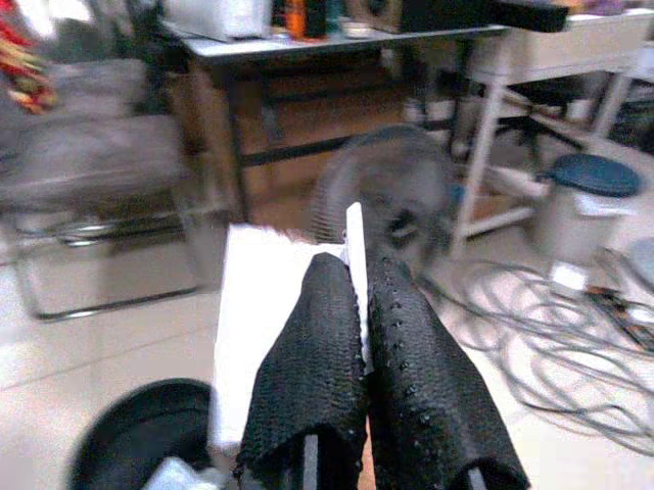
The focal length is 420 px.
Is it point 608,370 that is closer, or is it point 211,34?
point 211,34

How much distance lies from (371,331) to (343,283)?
0.038ft

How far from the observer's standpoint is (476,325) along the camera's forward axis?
3.710 ft

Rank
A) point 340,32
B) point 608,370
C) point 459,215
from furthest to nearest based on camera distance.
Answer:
point 459,215
point 608,370
point 340,32

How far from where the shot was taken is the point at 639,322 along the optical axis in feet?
3.681

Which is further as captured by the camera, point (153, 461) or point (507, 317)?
point (507, 317)

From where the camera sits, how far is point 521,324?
3.706 feet

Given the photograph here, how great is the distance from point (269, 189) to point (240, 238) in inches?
38.62

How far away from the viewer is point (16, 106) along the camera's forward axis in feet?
3.638

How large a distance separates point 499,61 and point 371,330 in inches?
44.19

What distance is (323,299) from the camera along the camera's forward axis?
0.234ft

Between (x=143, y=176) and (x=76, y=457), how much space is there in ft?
1.958

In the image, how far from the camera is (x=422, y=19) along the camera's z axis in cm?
88.6

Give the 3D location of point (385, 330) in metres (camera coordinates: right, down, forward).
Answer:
(0.009, 0.015, 0.068)

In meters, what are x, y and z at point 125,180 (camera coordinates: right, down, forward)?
(-0.469, -0.138, 0.958)

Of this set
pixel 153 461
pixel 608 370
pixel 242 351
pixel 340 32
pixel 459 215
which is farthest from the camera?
pixel 459 215

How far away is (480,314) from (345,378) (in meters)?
1.192

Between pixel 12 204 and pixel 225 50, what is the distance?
59.6 cm

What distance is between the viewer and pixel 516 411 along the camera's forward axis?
3.071ft

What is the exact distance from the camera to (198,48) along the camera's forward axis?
0.762 meters

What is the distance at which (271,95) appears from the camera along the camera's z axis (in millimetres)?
907

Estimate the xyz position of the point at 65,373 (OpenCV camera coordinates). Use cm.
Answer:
(-62.7, 32.0, 98.8)

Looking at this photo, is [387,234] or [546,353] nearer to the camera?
[387,234]
